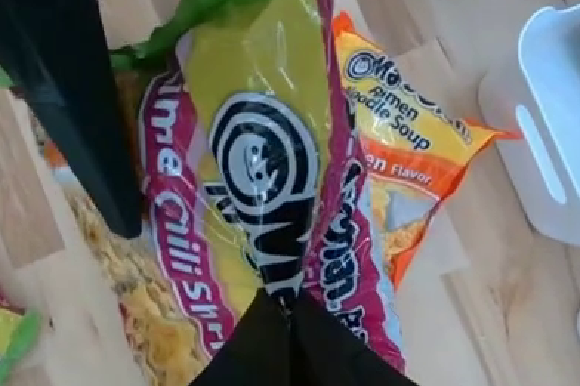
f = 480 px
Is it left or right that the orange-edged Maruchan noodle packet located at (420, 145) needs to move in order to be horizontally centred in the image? left
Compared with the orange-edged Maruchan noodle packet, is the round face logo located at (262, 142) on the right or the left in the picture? left
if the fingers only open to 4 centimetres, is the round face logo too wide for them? no
